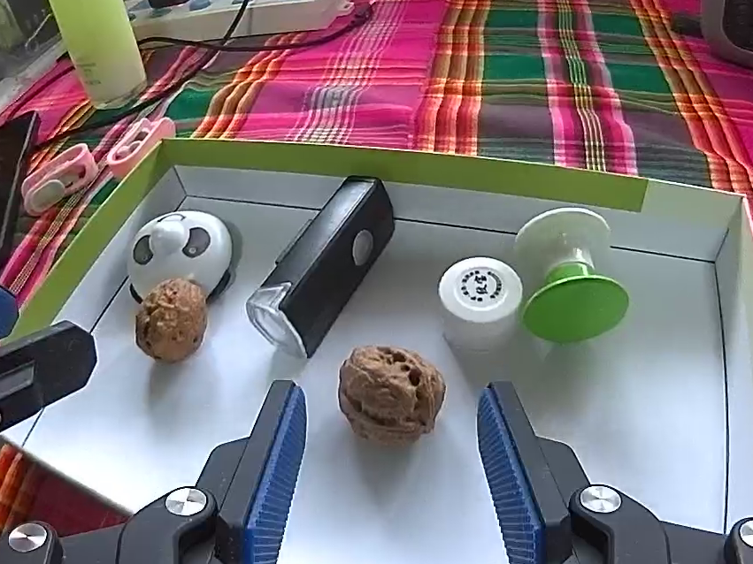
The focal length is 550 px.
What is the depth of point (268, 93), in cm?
30.6
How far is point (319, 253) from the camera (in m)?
0.176
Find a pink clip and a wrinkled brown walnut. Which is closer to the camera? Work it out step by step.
Pink clip: at (72, 168), depth ~ 27.2 cm
Wrinkled brown walnut: at (392, 392), depth ~ 14.1 cm
Compare the depths: 14.1 < 27.2
Closer to the camera: wrinkled brown walnut
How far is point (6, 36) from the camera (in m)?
0.442
